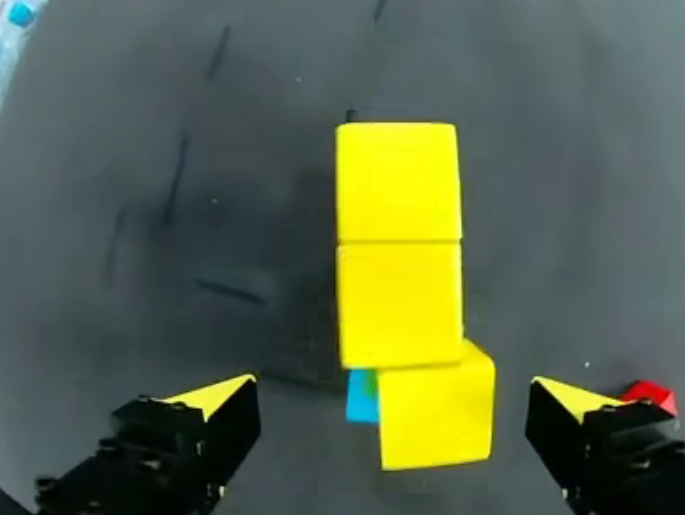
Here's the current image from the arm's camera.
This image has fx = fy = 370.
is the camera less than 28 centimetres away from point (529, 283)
yes
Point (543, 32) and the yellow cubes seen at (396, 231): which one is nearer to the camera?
the yellow cubes seen at (396, 231)
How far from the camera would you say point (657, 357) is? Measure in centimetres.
It's about 16.8 centimetres away.
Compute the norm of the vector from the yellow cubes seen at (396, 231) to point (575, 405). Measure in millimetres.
approx 65 millimetres
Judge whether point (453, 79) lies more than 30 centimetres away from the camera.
no
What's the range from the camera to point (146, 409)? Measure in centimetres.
Roughly 7.7 centimetres from the viewpoint.
